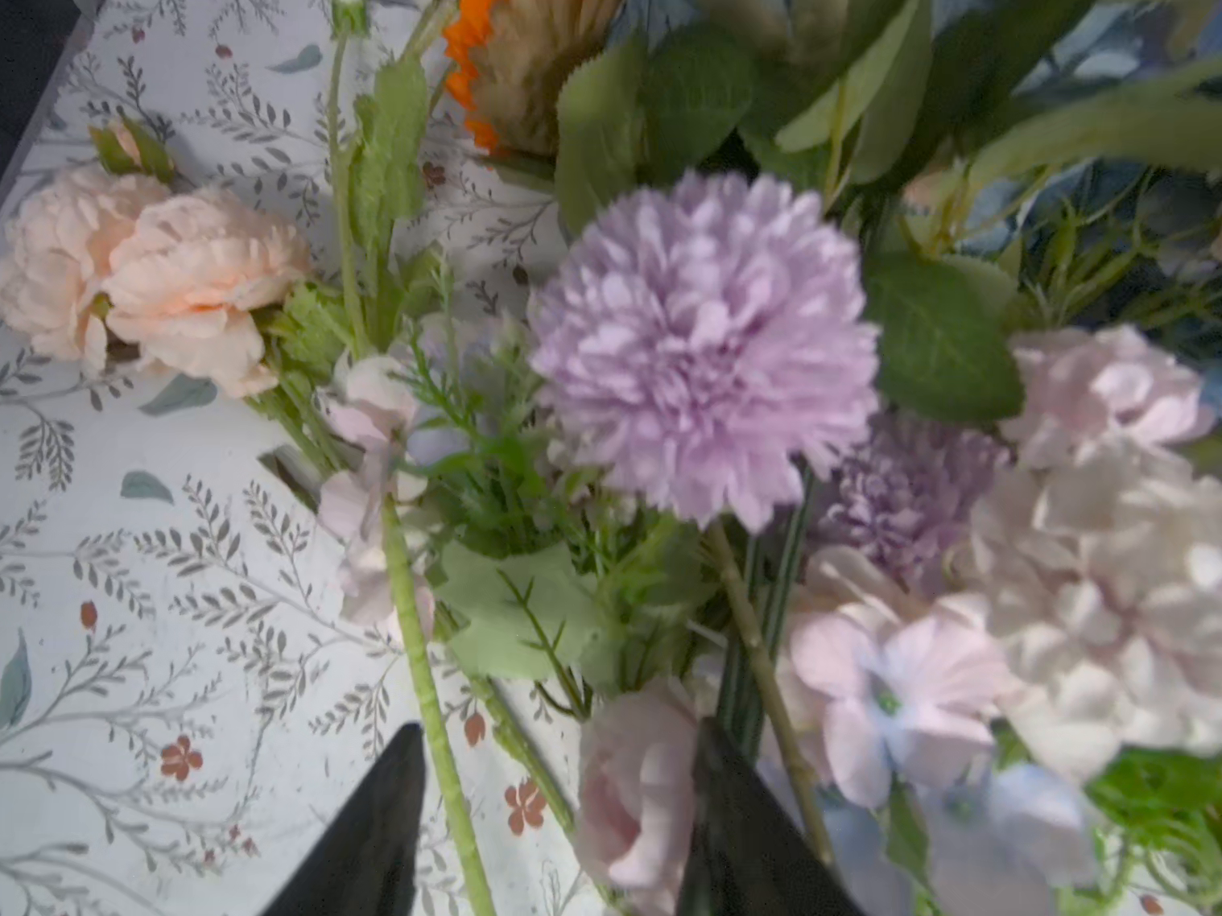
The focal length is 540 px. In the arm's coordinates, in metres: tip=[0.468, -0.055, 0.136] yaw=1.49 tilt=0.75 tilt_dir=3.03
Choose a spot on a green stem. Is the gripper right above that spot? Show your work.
Green stem: pixel (402, 583)
Where the gripper would land: (541, 676)
Error right in the image ≈ -0.044 m
Error up in the image ≈ 0.031 m
Image right, in the arm's axes = (cos(yaw), sin(yaw)) = (cos(1.49), sin(1.49)) = (0.081, 0.997)
Image up, in the arm's axes = (-sin(yaw), cos(yaw)) = (-0.997, 0.081)
Move = error right × image right + error up × image up = -0.044 × (0.081, 0.997) + 0.031 × (-0.997, 0.081) = (-0.034, -0.041) m
Target = tip + move = (0.468, -0.055) + (-0.034, -0.041) = (0.434, -0.096) m
Distance to move = √((-0.034)² + (-0.041)²) = 0.053 m
Lined up (within 0.02 m)? 0.053 ≥ 0.02, so no
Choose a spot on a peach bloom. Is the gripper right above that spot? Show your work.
Peach bloom: pixel (75, 220)
Where the gripper would land: (541, 676)
Error right in the image ≈ -0.162 m
Error up in the image ≈ 0.144 m
Image right, in the arm's axes = (cos(yaw), sin(yaw)) = (cos(1.49), sin(1.49)) = (0.081, 0.997)
Image up, in the arm's axes = (-sin(yaw), cos(yaw)) = (-0.997, 0.081)
Move = error right × image right + error up × image up = -0.162 × (0.081, 0.997) + 0.144 × (-0.997, 0.081) = (-0.157, -0.150) m
Target = tip + move = (0.468, -0.055) + (-0.157, -0.150) = (0.311, -0.205) m
Distance to move = √((-0.157)² + (-0.150)²) = 0.217 m
Lined up (within 0.02 m)? 0.217 ≥ 0.02, so no
